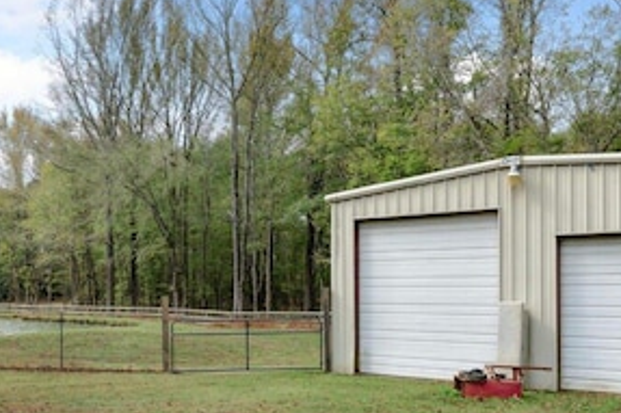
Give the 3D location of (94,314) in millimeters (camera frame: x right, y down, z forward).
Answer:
(-8686, 4418, 27205)

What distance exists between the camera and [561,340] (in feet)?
29.1

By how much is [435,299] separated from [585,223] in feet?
8.18

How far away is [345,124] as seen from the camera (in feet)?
75.3

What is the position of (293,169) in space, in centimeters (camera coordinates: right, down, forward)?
(-69, -142, 2814)

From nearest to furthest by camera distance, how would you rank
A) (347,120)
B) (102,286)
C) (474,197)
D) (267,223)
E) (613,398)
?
(613,398), (474,197), (347,120), (267,223), (102,286)

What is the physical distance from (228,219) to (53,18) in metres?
10.9

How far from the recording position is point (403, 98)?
21.4 metres

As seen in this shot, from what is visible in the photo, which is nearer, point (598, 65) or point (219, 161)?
point (598, 65)

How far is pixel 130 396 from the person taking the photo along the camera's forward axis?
29.3ft

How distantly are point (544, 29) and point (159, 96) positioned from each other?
53.6 ft

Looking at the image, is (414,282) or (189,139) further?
(189,139)

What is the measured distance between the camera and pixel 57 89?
2952 cm

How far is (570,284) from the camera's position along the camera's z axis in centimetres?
890

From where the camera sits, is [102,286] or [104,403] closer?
[104,403]

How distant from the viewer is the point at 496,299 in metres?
9.48

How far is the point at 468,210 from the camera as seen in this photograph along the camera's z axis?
981cm

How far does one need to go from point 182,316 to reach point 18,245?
18.9 m

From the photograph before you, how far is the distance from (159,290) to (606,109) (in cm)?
2631

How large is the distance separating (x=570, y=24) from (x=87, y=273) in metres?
28.4

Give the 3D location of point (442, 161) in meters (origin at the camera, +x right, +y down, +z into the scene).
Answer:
(3.71, -1.22, 19.09)

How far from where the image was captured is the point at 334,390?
30.1 feet

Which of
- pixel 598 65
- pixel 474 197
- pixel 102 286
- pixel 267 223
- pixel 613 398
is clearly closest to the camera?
pixel 613 398
